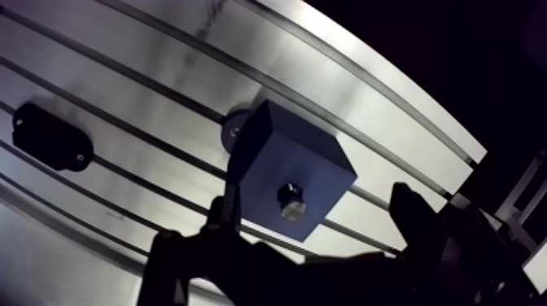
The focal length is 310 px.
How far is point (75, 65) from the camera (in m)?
0.241
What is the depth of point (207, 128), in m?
0.278
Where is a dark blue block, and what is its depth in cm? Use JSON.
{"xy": [286, 153], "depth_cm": 21.2}
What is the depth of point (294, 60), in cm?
25.1
